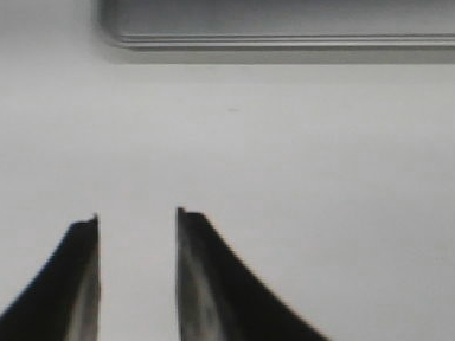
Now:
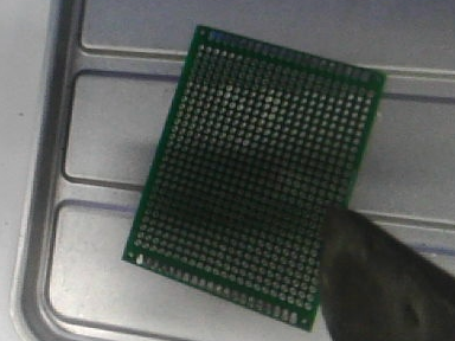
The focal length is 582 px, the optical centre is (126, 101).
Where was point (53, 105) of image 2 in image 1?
out of view
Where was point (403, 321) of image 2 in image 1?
on the gripper
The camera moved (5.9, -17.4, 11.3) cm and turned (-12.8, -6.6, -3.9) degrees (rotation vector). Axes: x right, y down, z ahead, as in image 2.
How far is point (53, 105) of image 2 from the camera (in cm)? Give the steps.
Match in image 1: out of view, so can't triangulate
Depth by eye ≈ 20.0 cm
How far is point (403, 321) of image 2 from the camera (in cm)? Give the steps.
Match in image 1: it moves with the camera, so can't triangulate
Depth by eye ≈ 8.5 cm
